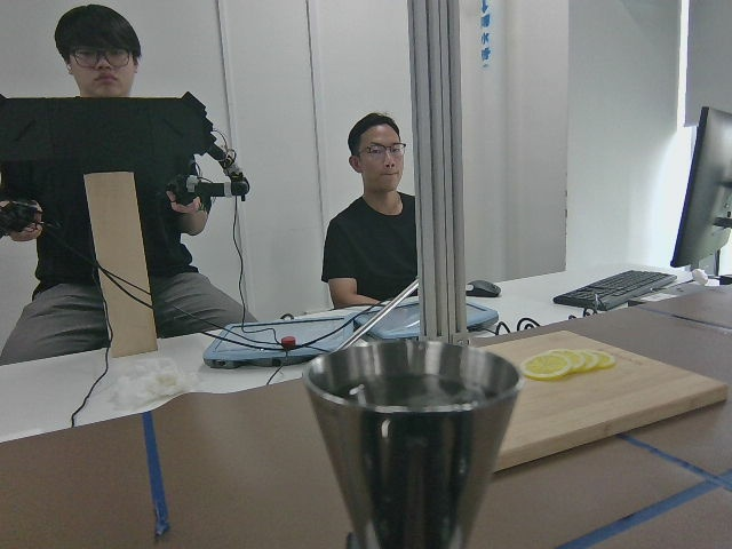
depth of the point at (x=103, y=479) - 18.6 in
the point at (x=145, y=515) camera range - 16.4 in
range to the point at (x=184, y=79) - 92.2 in
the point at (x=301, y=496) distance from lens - 16.8 in
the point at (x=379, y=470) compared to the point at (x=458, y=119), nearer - the point at (x=379, y=470)
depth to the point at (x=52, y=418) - 33.9 in
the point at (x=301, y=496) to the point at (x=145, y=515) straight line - 4.8 in
